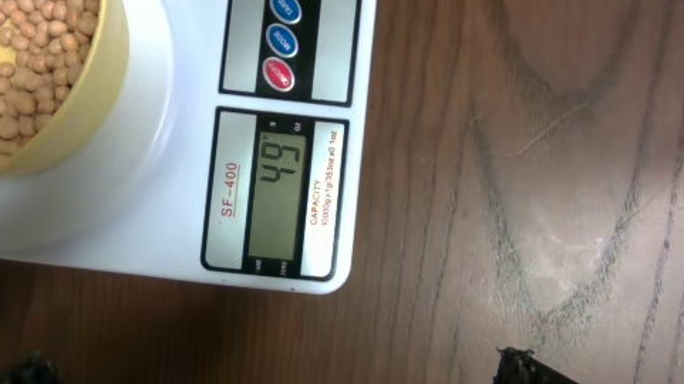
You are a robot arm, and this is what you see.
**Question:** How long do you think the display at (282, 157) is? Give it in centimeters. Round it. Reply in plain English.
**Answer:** Physically, the display at (282, 157) is about 5 centimeters in length.

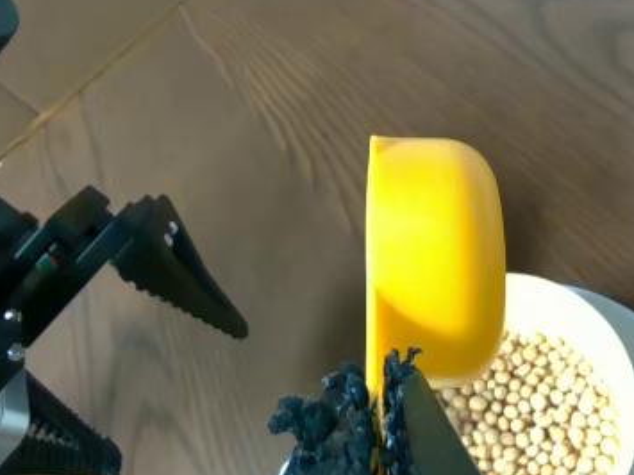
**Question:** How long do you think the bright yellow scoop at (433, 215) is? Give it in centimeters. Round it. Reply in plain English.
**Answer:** Physically, the bright yellow scoop at (433, 215) is about 5 centimeters in length.

